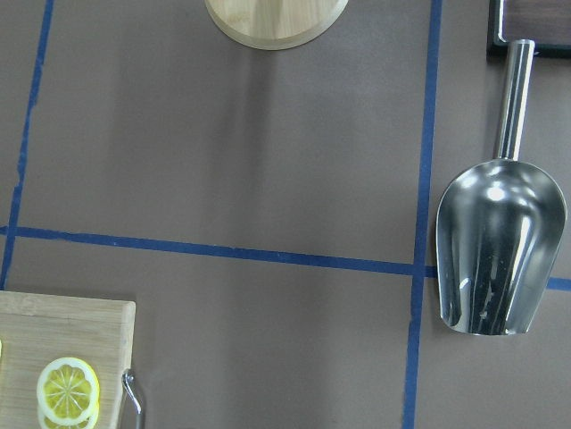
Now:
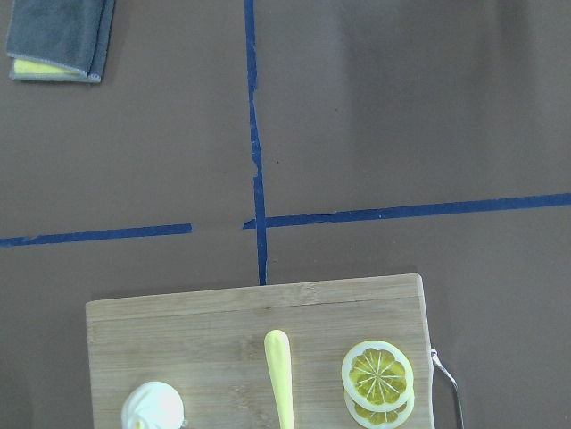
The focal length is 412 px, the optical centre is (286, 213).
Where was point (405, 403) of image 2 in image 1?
[86, 420]
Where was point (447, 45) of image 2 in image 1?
[202, 99]
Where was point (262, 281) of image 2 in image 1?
[1, 286]
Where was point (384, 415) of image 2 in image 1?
[68, 428]
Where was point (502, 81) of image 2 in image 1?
[239, 141]
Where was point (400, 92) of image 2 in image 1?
[155, 133]
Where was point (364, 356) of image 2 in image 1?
[60, 371]
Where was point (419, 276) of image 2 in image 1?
[132, 304]
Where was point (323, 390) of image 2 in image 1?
[23, 397]
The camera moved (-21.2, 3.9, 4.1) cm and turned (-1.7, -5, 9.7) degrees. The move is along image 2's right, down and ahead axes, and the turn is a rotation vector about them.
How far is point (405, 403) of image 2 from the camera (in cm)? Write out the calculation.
In image 1: (86, 420)
Lens distortion: small
Corrected for the turn = (86, 420) rotated by (1.7, 5, -9.7) degrees = (165, 425)
Disparity in x = 165 − 405 = -240 px
Pixels from centre = 165 − 286 = -121 px
Depth = (focal length × move right − pixels from centre × move ahead) ÷ disparity = (412 × (-21.2) − (-121) × 4.1) ÷ (-240) = (-8734.4 − (-496.1)) ÷ (-240) = -8238.3 ÷ (-240) = 34.3 cm
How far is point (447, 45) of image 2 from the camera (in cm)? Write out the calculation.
In image 1: (202, 99)
Lens distortion: small
Corrected for the turn = (202, 99) rotated by (1.7, 5, -9.7) degrees = (219, 100)
Disparity in x = 219 − 447 = -228 px
Pixels from centre = 219 − 286 = -67 px
Depth = (focal length × move right − pixels from centre × move ahead) ÷ disparity = (412 × (-21.2) − (-67) × 4.1) ÷ (-228) = (-8734.4 − (-274.7)) ÷ (-228) = -8459.7 ÷ (-228) = 37.1 cm
